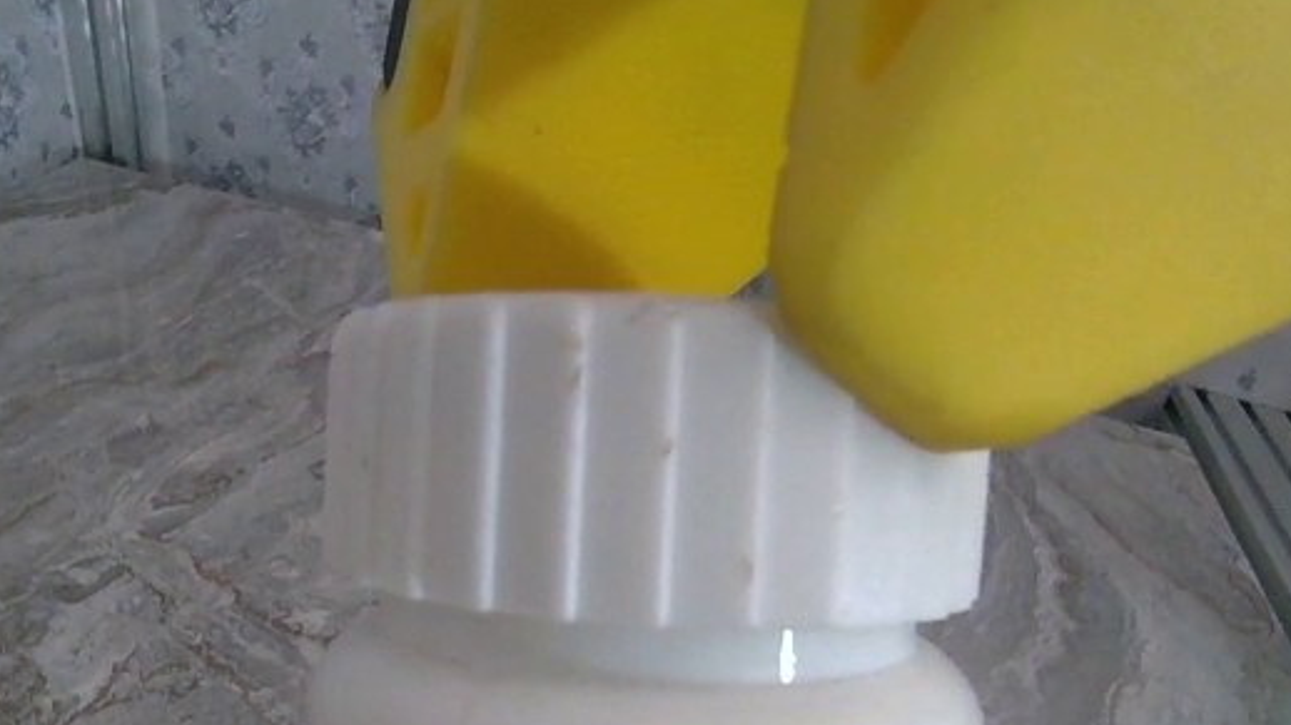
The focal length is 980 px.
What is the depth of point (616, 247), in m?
0.091
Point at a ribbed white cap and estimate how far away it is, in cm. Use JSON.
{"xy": [616, 457], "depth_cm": 4.5}
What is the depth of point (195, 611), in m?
0.344
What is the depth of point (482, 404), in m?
0.047
